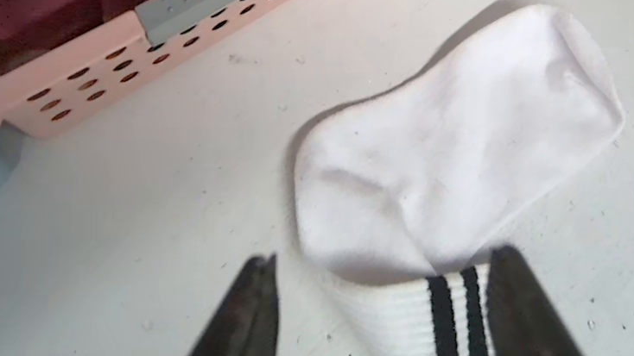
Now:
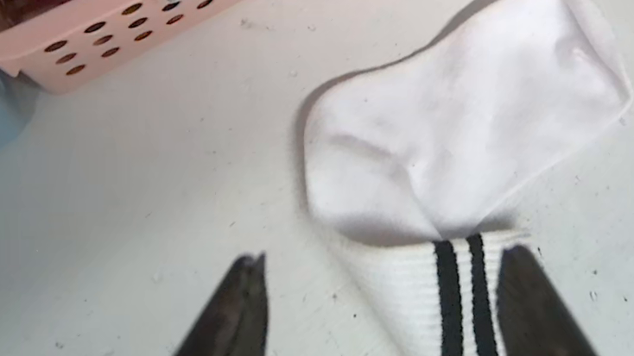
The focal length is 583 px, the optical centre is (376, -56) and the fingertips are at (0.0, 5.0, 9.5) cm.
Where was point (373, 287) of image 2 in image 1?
[367, 327]
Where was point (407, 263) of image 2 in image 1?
[400, 301]
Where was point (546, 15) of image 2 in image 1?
[536, 39]
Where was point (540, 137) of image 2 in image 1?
[533, 163]
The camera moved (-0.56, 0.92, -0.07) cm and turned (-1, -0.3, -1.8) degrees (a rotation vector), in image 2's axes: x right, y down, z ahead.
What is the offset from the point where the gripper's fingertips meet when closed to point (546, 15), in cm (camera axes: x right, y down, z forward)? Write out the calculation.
Same point in image 1: (536, 39)
Lens distortion: small, but non-square pixels can throw off triangulation
Estimated depth ≈ 31.7 cm
Right of the camera ≈ 9.2 cm
Down from the camera ≈ 3.6 cm
From the fingertips = (right, down, depth) - fingertips = (9.2, 3.6, 31.7) - (0.0, 5.0, 9.5) = (9.2, -1.4, 22.2) cm
If I closed now, would that point be between the fingertips? no
